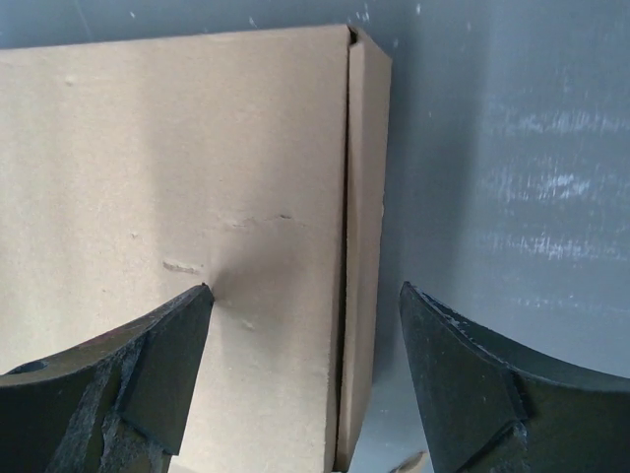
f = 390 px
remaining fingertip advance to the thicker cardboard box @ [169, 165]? Approx. 0.037m.
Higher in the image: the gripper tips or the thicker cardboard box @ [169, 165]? The thicker cardboard box @ [169, 165] is higher in the image.
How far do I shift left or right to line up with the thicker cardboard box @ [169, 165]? Roughly 0.052m to the left for the thicker cardboard box @ [169, 165].
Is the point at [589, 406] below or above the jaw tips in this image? In the image, the point at [589, 406] is below the jaw tips.
